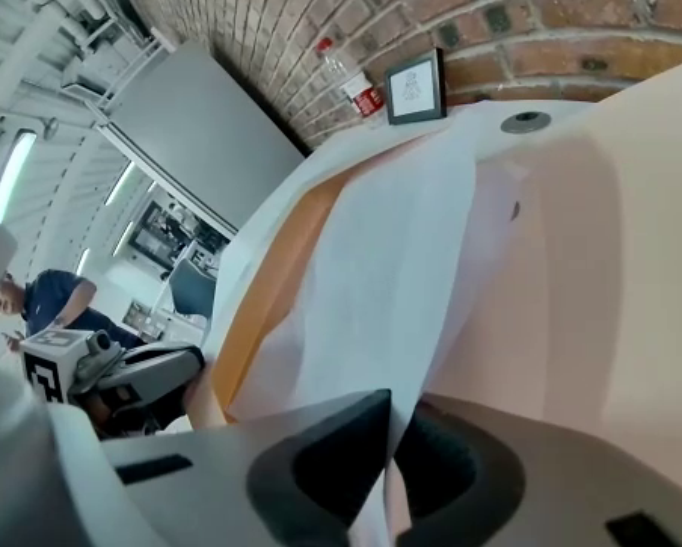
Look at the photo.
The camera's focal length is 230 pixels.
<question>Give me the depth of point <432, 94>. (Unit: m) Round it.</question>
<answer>Roughly 0.29 metres.</answer>
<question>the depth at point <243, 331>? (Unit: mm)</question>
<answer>About 219 millimetres.</answer>
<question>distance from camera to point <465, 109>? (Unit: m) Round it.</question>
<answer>I'd estimate 0.28 metres.</answer>
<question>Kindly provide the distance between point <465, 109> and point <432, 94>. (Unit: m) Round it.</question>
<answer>That's roughly 0.06 metres.</answer>
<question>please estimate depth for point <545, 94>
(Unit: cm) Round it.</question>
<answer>It's about 18 centimetres away.</answer>
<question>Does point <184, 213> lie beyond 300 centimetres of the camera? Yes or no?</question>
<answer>Yes</answer>
